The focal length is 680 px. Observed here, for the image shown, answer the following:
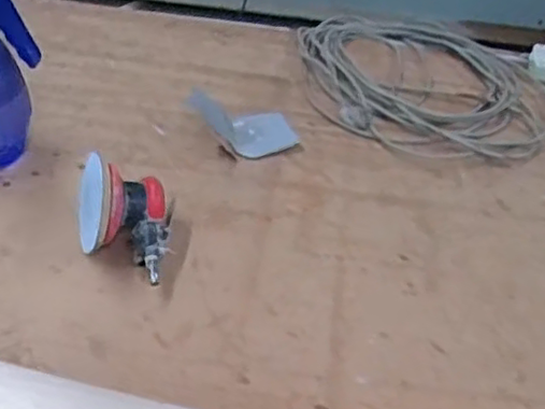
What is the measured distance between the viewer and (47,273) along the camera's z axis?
0.793 m

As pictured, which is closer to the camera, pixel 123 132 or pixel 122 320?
pixel 122 320

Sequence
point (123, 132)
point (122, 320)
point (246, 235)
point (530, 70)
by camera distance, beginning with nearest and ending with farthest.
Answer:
point (122, 320) → point (246, 235) → point (123, 132) → point (530, 70)

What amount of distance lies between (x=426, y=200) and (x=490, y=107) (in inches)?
10.16

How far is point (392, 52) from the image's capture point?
118.4 cm

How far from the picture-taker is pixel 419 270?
2.734 ft

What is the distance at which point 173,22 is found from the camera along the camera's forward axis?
1.210 metres

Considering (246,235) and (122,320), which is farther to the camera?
(246,235)

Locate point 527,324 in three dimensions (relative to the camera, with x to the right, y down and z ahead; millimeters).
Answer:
(293, 138, 779)

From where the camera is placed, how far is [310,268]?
817 millimetres

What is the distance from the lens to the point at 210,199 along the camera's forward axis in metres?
0.893

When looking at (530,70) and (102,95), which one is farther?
(530,70)

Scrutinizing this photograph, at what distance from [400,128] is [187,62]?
15.27 inches

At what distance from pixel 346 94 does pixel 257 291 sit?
40.2 centimetres

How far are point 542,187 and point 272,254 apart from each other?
1.305ft

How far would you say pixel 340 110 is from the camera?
102.5 centimetres

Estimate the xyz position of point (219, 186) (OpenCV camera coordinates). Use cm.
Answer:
(-7.0, -2.4, 91.2)

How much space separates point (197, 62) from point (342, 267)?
20.98 inches

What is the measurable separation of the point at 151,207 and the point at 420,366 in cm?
35.7

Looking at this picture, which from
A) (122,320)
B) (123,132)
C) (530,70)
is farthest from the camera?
(530,70)

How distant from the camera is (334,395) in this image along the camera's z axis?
27.96 inches

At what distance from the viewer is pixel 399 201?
919mm

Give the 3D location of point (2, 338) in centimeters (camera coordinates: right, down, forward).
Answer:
(-28.2, 14.0, 72.7)
